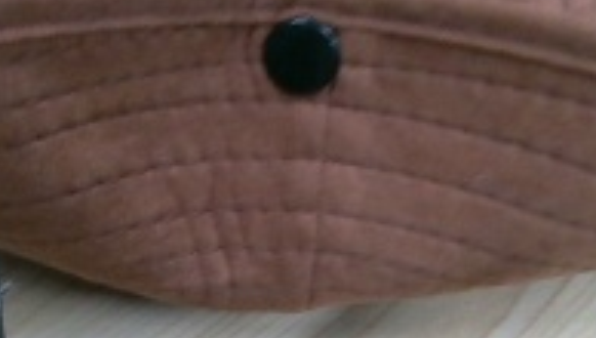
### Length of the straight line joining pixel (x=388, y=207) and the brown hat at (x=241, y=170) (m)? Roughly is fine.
My estimate is 0.03 m.

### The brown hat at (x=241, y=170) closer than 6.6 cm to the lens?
No.

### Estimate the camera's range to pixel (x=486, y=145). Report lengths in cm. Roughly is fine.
Maybe 11 cm.

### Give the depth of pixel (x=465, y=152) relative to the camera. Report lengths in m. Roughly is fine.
Pixel (x=465, y=152) sits about 0.11 m away.

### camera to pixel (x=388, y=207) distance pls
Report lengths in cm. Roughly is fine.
Depth: 12 cm.

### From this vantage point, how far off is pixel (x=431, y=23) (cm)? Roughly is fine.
It's about 9 cm away.

